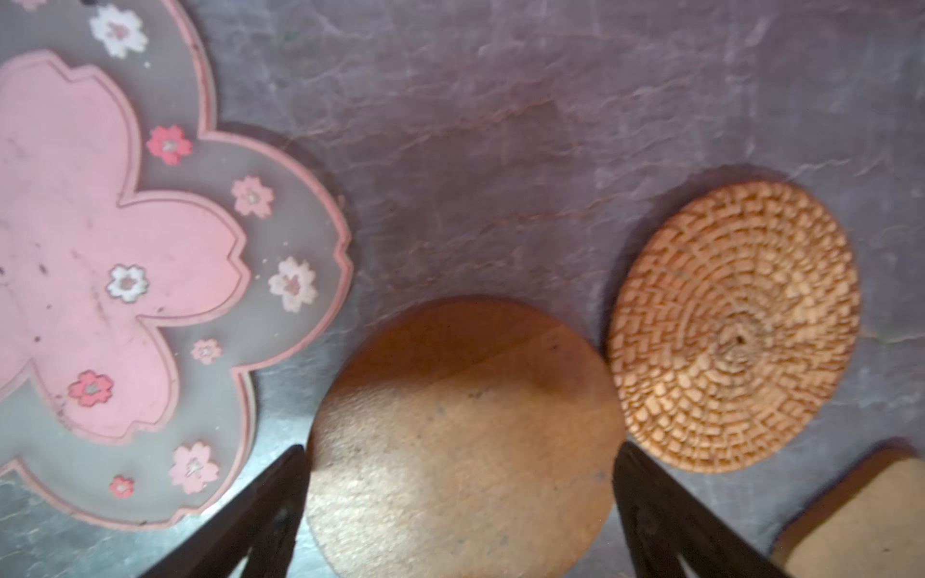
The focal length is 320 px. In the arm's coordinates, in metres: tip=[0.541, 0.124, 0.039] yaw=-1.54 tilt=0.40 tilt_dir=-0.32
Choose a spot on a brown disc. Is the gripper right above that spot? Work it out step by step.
Brown disc: pixel (465, 381)
Spot straight below the gripper: (453, 446)
Gap right in the picture ≈ 0.004 m
Gap up in the picture ≈ 0.020 m
Picture right, in the arm's axes = (cos(yaw), sin(yaw)) = (cos(-1.54), sin(-1.54)) = (0.031, -1.000)
Picture up, in the arm's axes = (-sin(yaw), cos(yaw)) = (1.000, 0.031)
Move = gap right × picture right + gap up × picture up = 0.004 × (0.031, -1.000) + 0.020 × (1.000, 0.031) = (0.020, -0.003) m
New position = tip + move = (0.541, 0.124) + (0.020, -0.003) = (0.561, 0.121) m
Distance to move = √(0.020² + (-0.003)²) = 0.02022 m
Lined up (within 0.02 m)? 0.02022 ≥ 0.02, so no
